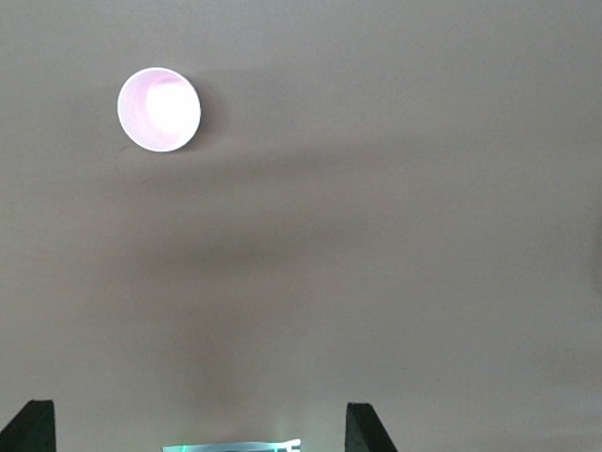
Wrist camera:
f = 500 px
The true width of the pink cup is 8.4 centimetres.
